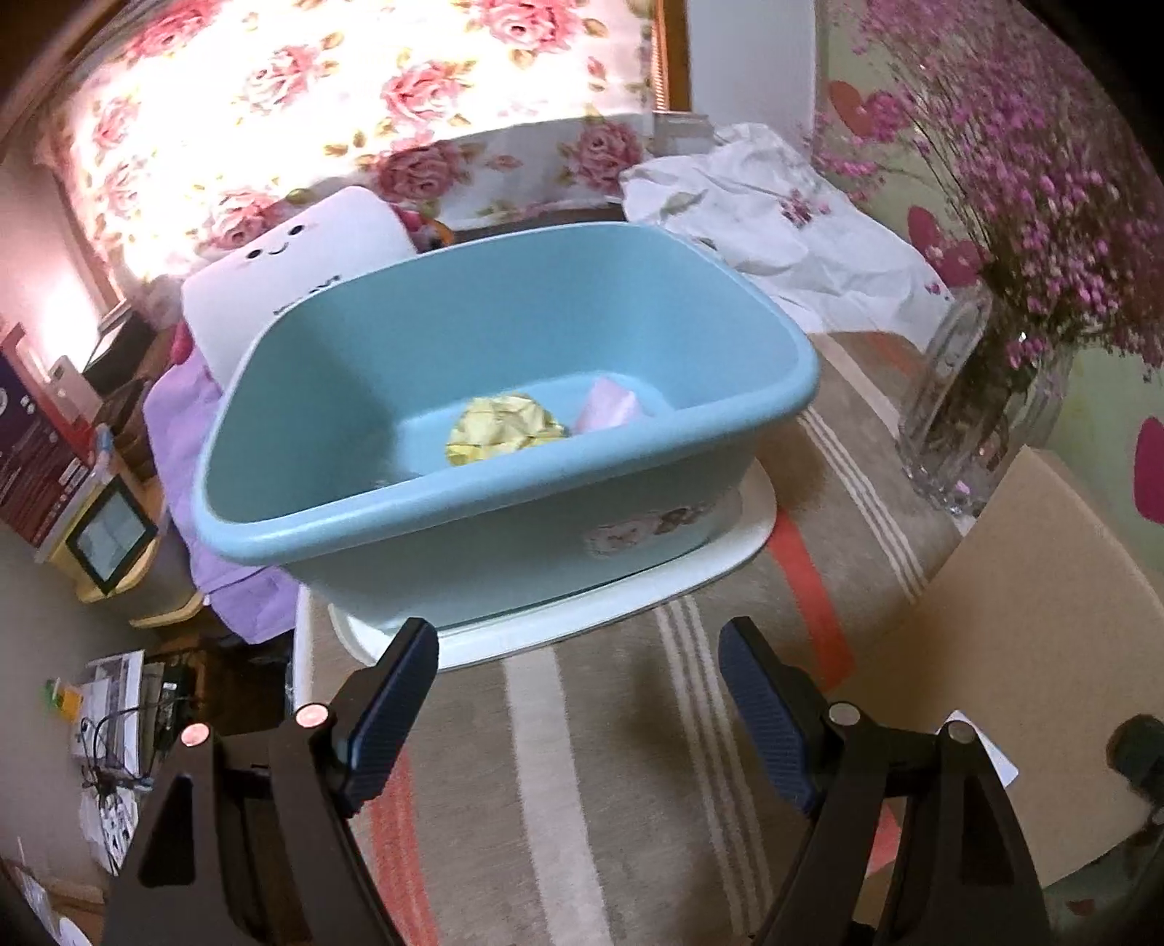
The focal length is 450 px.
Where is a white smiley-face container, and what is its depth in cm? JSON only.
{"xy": [292, 270], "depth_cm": 49.3}
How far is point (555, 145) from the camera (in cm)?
70.9
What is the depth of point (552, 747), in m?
0.235
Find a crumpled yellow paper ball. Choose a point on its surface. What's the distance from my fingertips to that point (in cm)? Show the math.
Where the fingertips would meet: at (572, 620), depth ≈ 13.1 cm
Crumpled yellow paper ball: at (503, 430), depth ≈ 28.3 cm
Ahead = object depth - fingertip depth = 28.3 - 13.1 = 15.2 cm
Right of the fingertips ≈ -4.5 cm
Down from the fingertips ≈ -8.2 cm
Distance = sqrt(ahead^2 + right^2 + down^2) = sqrt(15.2^2 + (-4.5)^2 + (-8.2)^2) = 17.8 cm
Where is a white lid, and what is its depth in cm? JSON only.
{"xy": [655, 590], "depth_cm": 28.5}
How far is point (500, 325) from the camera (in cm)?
35.5
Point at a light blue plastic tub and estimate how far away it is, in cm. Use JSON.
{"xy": [466, 466], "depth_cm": 15.6}
